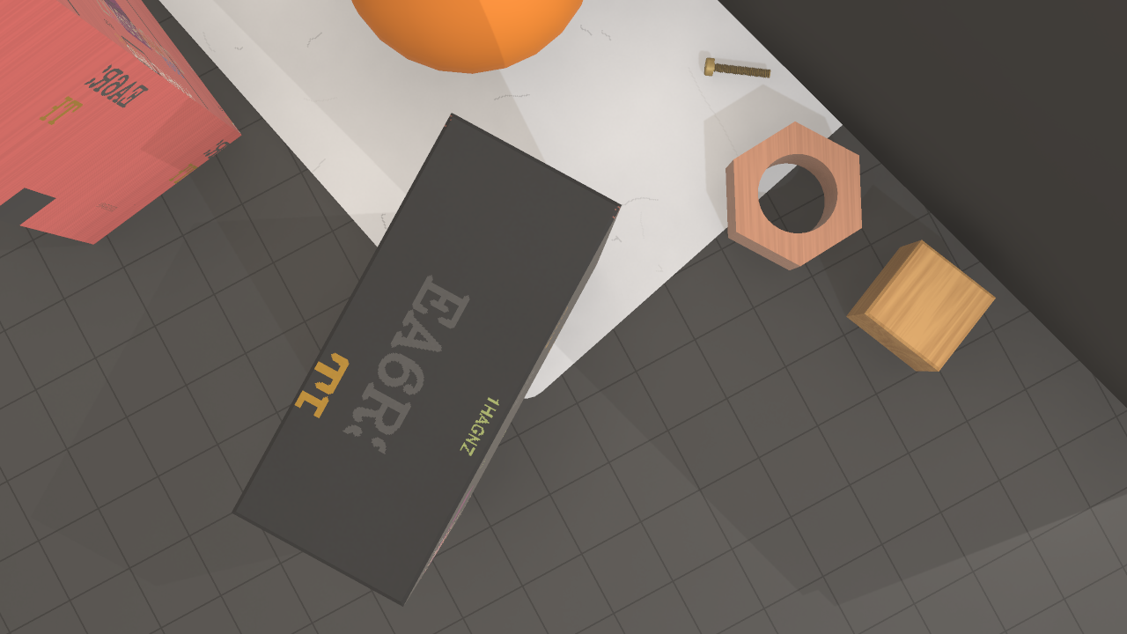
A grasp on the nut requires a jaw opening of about 4.7 cm.
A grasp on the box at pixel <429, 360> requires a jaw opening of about 4.0 cm.
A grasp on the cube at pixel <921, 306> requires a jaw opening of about 3.3 cm.
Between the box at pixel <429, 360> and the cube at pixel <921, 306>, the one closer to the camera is the box.
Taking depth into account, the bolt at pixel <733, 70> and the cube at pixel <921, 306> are 9.6 cm apart.
